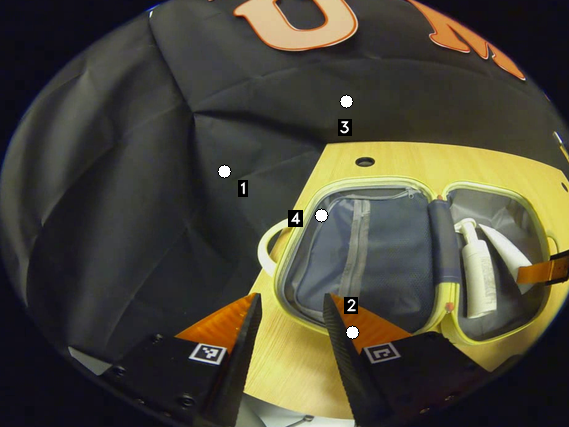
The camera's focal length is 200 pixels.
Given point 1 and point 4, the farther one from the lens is point 1.
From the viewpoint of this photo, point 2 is 8.3 cm away.
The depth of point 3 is 47.4 cm.
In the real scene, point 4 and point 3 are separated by 40.6 cm, point to point.
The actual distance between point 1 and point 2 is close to 73.8 cm.
